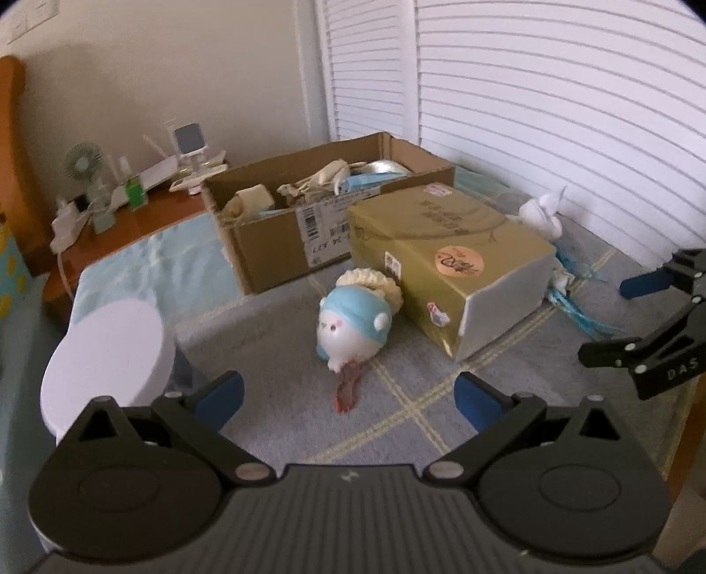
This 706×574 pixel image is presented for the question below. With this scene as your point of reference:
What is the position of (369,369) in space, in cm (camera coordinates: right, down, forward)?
(1.3, 4.7, 20.9)

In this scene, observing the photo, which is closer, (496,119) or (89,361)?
(89,361)

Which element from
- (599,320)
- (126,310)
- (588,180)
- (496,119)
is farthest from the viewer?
(496,119)

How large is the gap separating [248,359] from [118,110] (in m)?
0.85

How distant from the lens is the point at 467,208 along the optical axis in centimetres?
23.1

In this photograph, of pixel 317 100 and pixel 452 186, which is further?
pixel 317 100

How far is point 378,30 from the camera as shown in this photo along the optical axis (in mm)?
527

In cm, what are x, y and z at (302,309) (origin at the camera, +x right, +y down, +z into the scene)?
(-3.7, 1.0, 25.5)

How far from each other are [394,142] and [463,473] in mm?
374

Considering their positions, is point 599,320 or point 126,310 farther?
point 599,320

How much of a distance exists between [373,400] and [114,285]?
317 millimetres

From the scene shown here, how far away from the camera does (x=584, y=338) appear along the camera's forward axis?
202 mm

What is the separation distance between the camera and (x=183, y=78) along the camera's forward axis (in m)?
0.66

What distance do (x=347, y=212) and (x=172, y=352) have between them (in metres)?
0.17

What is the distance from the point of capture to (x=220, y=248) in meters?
0.33

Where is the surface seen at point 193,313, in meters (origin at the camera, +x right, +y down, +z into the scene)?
(-0.136, 0.015, 0.262)

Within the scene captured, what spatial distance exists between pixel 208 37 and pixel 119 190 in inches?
18.72

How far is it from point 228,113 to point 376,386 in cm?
89.1

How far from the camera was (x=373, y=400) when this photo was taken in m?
0.19

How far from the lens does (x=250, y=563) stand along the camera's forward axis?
0.04m

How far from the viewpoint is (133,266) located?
33.0 cm

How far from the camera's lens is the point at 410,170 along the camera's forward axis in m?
0.35

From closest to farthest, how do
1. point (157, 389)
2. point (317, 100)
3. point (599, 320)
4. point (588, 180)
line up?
1. point (157, 389)
2. point (599, 320)
3. point (588, 180)
4. point (317, 100)
